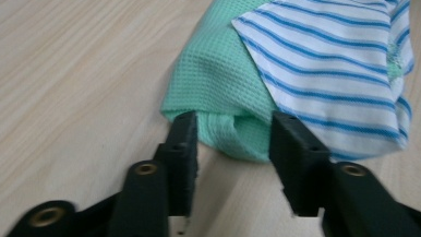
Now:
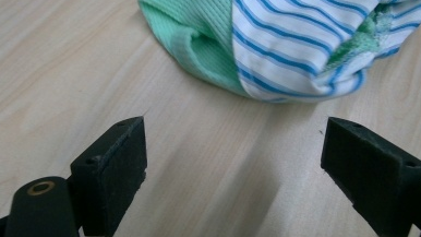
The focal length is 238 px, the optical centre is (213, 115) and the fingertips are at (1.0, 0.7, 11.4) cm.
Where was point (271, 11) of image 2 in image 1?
[300, 74]
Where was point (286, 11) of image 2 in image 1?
[314, 69]
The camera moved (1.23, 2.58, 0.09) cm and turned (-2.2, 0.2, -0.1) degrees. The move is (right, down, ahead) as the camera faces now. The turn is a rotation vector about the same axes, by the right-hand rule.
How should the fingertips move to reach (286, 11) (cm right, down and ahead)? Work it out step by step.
Match in image 1: (314, 69)
Lens distortion: small
With the camera's turn undone = (314, 69) rotated by (2.2, -0.2, 0.1) degrees = (314, 60)
Parallax in y = 60 - 11 = 49 px
Pixels from centre = 60 - 115 = -55 px
Depth = (focal length * move down - pixels from centre * move ahead) / parallax = (238 * 2.58 - (-55) * 0.09) / 49 = (614.04 - (-4.95)) / 49 = 618.99 / 49 = 12.6 cm
Right of the camera = (x - centre x) * depth / focal length = (286 - 213) * 12.6 / 238 = 3.9 cm
Down from the camera = (y - centre y) * depth / focal length = (11 - 115) * 12.6 / 238 = -5.5 cm
Offset = (right, down, depth) - fingertips = (3.9, -5.5, 12.6) - (1.0, 0.7, 11.4) = (2.9, -6.2, 1.2) cm
Would closing now pinch that exact spot? no
